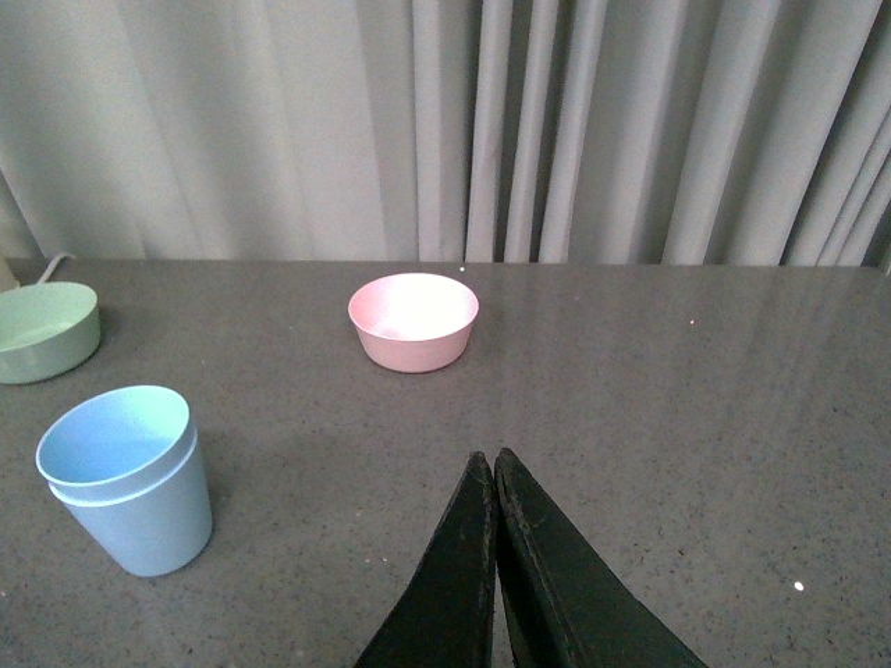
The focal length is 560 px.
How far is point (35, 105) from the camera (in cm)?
59.9
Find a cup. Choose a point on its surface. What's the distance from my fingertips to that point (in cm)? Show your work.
Where the fingertips would meet: pixel (489, 465), depth ≈ 10.0 cm
Cup: pixel (119, 458), depth ≈ 33.0 cm
Forward = object depth − fingertip depth = 33.0 − 10.0 = 23.0 cm
Right of the fingertips ≈ -20.4 cm
Down from the fingertips ≈ 4.8 cm
Distance = √(forward² + right² + down²) = √(23.0² + (-20.4)² + 4.8²) = 31.1 cm
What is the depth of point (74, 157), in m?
0.64
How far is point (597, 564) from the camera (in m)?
0.07
